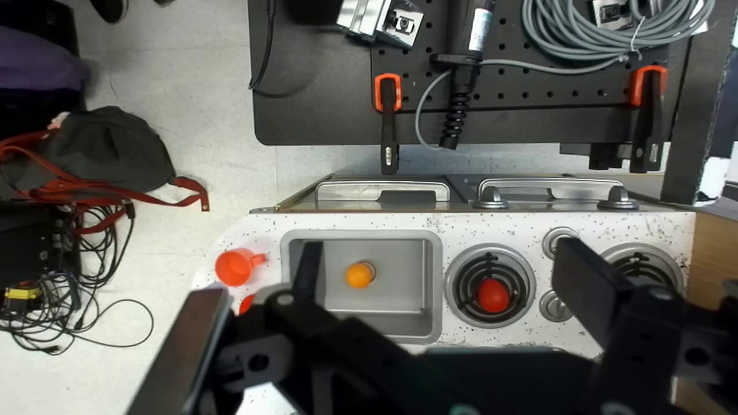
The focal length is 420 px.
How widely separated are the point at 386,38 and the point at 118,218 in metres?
1.221

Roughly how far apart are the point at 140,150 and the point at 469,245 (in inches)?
37.68

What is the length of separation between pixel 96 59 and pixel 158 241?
569mm

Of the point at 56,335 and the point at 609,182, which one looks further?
the point at 56,335

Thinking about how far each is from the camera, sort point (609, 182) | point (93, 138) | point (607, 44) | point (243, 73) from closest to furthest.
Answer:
1. point (607, 44)
2. point (609, 182)
3. point (93, 138)
4. point (243, 73)

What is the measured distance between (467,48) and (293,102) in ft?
0.677

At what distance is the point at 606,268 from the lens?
0.431 ft

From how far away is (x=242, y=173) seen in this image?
127.6cm

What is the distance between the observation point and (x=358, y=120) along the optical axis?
497 mm

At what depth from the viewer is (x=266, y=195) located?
128.1cm

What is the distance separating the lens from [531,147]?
45.71 inches

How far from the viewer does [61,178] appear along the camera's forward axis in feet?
3.344

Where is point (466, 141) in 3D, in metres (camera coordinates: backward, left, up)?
(-0.487, -0.112, 0.077)

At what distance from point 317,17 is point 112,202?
1.111 metres

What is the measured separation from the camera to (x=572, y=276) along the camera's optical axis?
14.8 cm

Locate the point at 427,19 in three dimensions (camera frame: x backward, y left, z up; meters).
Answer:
(-0.460, -0.064, 0.205)

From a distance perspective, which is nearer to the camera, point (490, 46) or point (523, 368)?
point (523, 368)

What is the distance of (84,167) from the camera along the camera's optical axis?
3.332 ft

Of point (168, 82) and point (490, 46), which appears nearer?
point (490, 46)

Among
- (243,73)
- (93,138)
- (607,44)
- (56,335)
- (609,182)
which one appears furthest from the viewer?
(56,335)

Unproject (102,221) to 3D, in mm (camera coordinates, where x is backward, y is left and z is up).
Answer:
(-1351, 847, -41)

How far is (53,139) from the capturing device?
1.009 meters

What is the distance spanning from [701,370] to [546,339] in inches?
24.40
